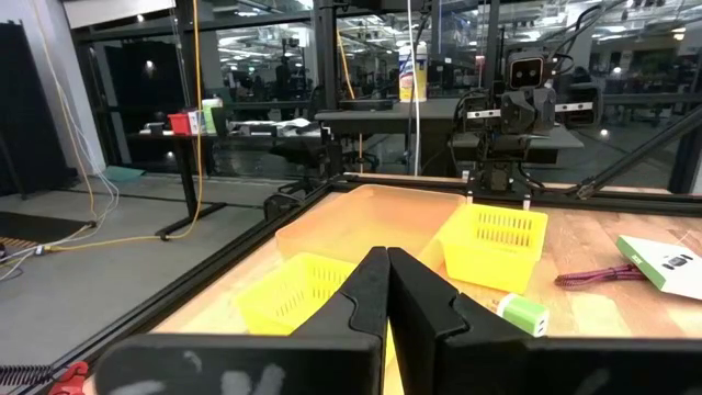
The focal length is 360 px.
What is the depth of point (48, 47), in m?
3.76
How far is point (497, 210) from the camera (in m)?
0.53
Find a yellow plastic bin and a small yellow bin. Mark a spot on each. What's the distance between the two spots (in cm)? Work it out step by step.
Yellow plastic bin: pixel (281, 301), depth ≈ 36.7 cm
Small yellow bin: pixel (490, 236), depth ≈ 53.5 cm
Gap in the image plane ≈ 28.6 cm
Depth gap = 53.5 − 36.7 = 16.8 cm
Straight-line distance = √(gap in the image plane² + depth gap²) = √(28.6² + 16.8²) = 33.2 cm
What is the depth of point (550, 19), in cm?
278.6
